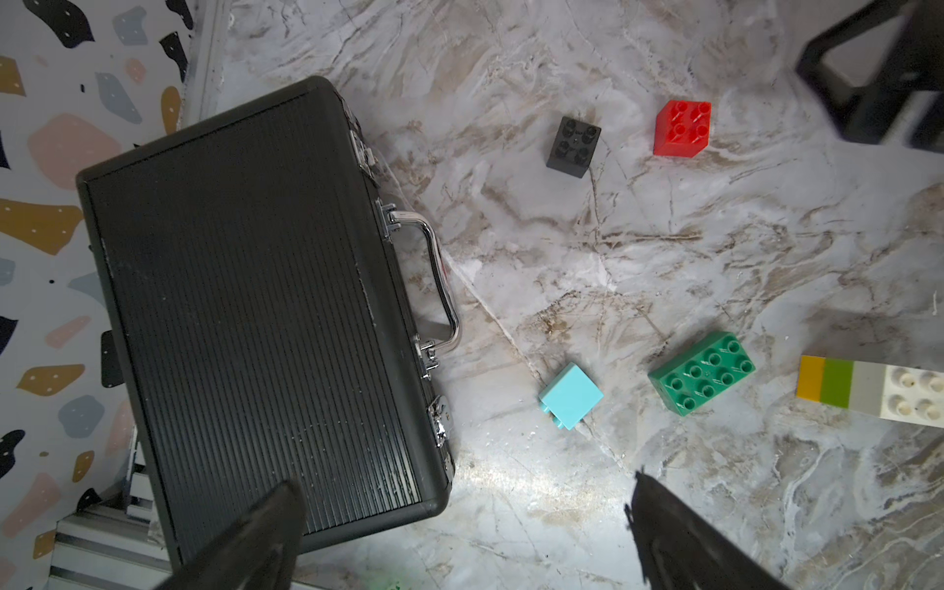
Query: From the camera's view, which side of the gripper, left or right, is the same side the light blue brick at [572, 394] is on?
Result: Right
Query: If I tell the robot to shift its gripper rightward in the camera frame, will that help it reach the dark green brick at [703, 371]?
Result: Yes
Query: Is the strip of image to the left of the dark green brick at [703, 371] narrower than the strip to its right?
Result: No
